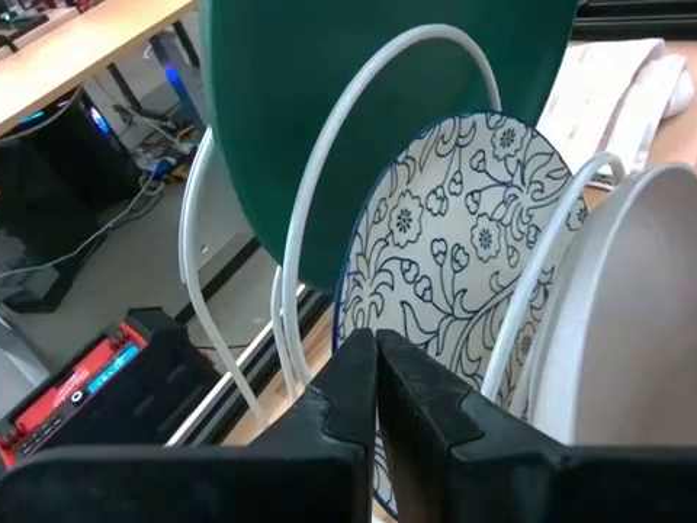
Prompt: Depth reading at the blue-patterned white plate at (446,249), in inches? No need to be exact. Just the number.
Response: 9

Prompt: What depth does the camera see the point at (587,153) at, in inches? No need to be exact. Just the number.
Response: 17

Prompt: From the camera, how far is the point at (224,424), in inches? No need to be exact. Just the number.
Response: 14

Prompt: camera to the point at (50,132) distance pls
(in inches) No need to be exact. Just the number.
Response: 79

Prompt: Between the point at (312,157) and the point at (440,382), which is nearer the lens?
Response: point at (440,382)

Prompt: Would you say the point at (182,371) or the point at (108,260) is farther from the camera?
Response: point at (108,260)

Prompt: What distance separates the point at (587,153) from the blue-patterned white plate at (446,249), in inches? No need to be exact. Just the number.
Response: 11

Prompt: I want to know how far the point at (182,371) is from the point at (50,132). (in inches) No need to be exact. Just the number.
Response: 58

